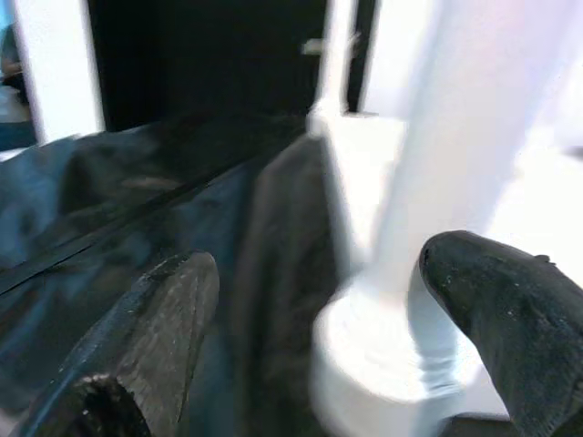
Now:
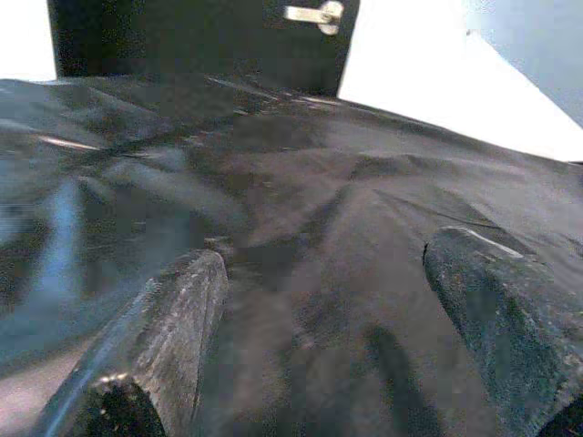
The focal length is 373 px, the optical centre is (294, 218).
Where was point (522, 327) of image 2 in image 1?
on the gripper
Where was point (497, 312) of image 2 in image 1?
on the gripper
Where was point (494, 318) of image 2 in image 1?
on the gripper
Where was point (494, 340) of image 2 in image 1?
on the gripper
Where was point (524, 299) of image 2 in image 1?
on the gripper
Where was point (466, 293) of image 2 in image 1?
on the gripper
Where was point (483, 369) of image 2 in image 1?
on the gripper
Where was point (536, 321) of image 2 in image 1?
on the gripper
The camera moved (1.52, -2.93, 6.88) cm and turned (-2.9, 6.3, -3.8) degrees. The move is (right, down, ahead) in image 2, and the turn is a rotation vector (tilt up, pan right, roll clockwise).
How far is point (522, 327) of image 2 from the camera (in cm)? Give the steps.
Match in image 1: it moves with the camera, so can't triangulate
Depth ~ 6.4 cm
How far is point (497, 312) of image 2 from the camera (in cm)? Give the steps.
Match in image 1: it moves with the camera, so can't triangulate
Depth ~ 7.0 cm
